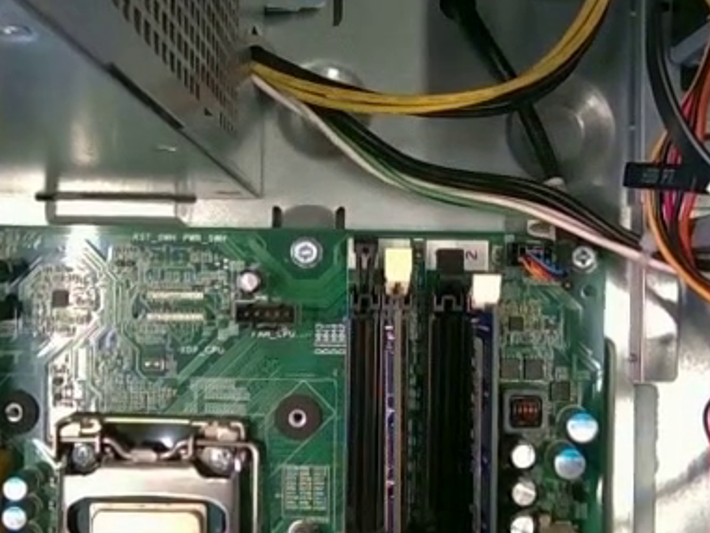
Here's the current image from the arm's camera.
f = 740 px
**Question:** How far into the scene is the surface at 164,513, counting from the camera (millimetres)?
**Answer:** about 186 mm

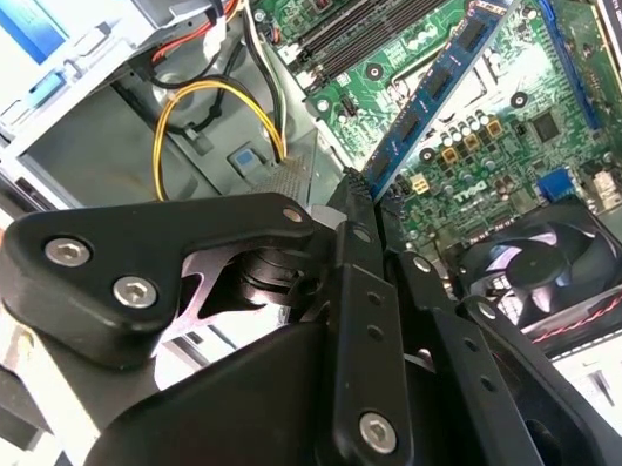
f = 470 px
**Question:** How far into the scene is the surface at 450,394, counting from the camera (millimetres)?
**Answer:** about 80 mm

